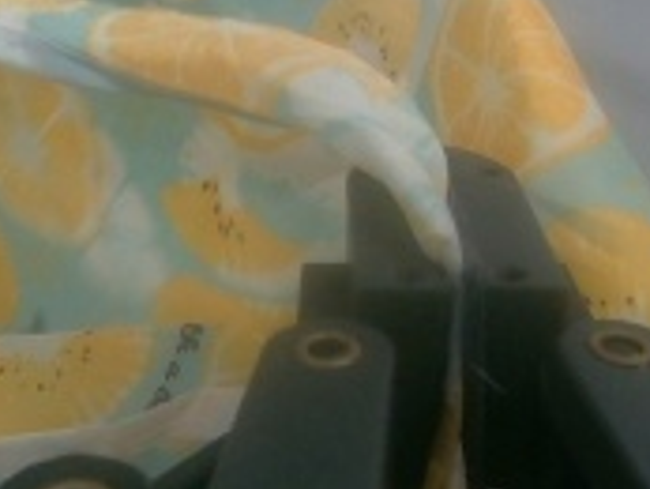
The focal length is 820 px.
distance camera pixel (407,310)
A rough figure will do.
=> approximately 8 cm
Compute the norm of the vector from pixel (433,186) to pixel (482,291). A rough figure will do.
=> approximately 2 cm
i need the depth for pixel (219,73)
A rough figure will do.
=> approximately 10 cm
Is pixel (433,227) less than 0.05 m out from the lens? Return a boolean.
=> false
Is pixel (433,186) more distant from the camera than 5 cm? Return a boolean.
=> true
